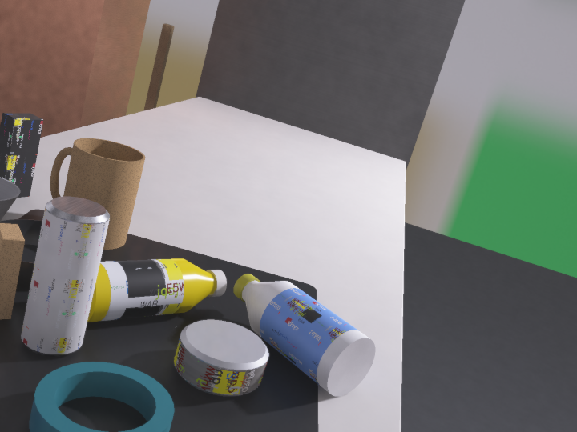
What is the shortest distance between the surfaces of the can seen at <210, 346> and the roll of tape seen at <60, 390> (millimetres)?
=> 49
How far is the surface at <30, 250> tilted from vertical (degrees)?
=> 90
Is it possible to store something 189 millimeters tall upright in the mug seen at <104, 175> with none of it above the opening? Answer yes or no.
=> no
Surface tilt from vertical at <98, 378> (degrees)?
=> 0
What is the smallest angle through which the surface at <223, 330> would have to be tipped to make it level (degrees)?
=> 0
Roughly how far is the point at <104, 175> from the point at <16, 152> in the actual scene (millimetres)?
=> 166
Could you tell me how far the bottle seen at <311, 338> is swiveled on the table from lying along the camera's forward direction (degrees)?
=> 47
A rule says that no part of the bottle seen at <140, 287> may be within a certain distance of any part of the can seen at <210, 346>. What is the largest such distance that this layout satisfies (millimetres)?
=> 47
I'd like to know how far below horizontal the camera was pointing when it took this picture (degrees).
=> 16
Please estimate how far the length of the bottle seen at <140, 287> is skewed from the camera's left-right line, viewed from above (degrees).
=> 40
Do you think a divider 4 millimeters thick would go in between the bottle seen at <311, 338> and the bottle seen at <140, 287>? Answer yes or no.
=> yes
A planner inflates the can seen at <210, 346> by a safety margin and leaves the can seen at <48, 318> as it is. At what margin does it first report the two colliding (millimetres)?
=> 84
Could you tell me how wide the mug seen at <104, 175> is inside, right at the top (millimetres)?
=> 81
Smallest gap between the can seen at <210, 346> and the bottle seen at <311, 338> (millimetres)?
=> 26
